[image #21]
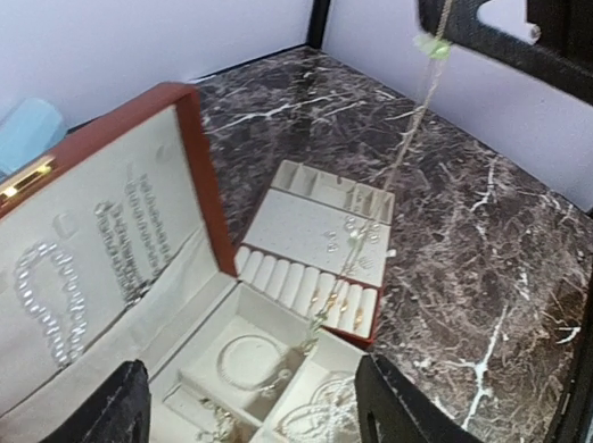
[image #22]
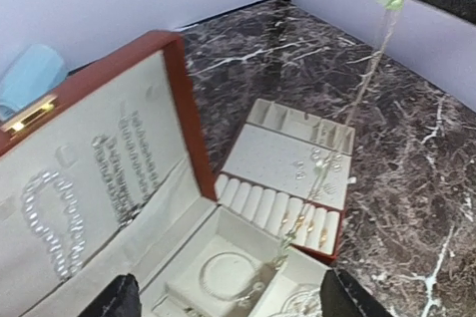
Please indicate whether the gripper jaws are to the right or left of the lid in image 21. Right.
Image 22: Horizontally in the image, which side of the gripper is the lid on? Left.
